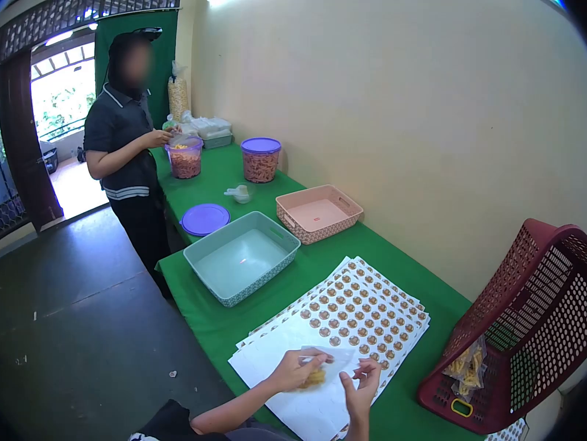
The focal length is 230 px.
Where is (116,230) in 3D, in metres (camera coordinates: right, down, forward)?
(-1.649, 0.105, 1.634)

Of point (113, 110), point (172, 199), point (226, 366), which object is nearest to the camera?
point (226, 366)

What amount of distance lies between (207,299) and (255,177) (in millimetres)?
701

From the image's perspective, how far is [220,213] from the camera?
35.16 inches

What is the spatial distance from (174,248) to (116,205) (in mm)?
487

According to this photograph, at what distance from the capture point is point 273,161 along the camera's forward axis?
3.614 feet

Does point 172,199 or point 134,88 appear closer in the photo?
point 134,88

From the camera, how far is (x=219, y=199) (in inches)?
39.01

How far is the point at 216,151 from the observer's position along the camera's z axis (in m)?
1.429

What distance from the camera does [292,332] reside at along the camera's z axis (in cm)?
54.9

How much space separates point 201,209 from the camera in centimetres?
90.0

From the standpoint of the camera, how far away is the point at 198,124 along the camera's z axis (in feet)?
4.562

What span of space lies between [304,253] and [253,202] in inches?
13.82

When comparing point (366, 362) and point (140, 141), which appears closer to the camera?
point (366, 362)

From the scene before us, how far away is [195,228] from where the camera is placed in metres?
0.807

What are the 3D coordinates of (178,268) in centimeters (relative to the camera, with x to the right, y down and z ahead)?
(-36.6, 15.7, 64.3)

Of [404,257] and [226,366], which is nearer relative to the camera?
[226,366]

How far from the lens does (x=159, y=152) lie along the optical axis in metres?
1.248

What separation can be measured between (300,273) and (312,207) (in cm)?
41.6

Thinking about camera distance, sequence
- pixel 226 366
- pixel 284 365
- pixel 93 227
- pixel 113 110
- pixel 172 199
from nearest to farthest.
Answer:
pixel 284 365 → pixel 226 366 → pixel 113 110 → pixel 172 199 → pixel 93 227

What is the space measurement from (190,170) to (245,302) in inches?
31.58

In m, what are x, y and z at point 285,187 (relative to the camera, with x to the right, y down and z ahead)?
(-0.044, -0.170, 1.167)

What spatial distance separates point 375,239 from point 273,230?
0.420m
